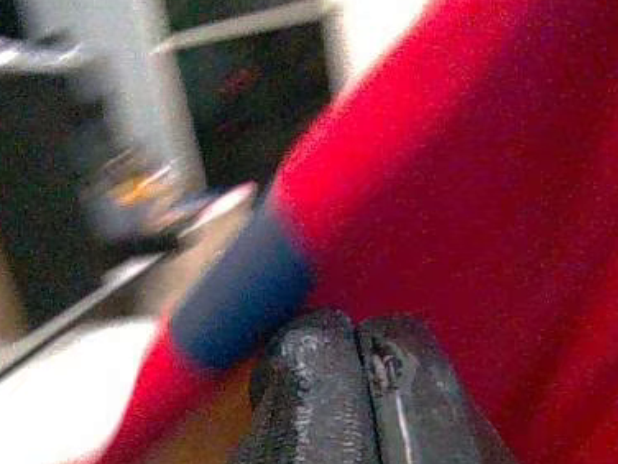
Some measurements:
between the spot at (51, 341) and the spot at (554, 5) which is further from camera the spot at (51, 341)
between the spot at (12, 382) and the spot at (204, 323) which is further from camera the spot at (12, 382)
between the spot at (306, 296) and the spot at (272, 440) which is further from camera the spot at (306, 296)
